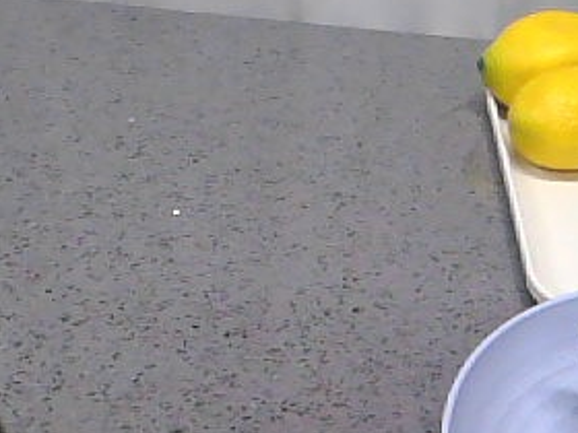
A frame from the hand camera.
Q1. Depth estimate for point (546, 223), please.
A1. I'd estimate 49.6 cm.

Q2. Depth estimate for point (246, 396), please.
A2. I'd estimate 37.8 cm.

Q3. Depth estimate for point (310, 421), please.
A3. I'd estimate 36.7 cm.

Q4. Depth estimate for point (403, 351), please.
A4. I'd estimate 40.5 cm.

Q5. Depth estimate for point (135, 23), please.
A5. I'd estimate 70.3 cm.

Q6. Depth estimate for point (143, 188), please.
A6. I'd estimate 50.9 cm.

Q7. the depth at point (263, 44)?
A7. Looks like 68.9 cm.

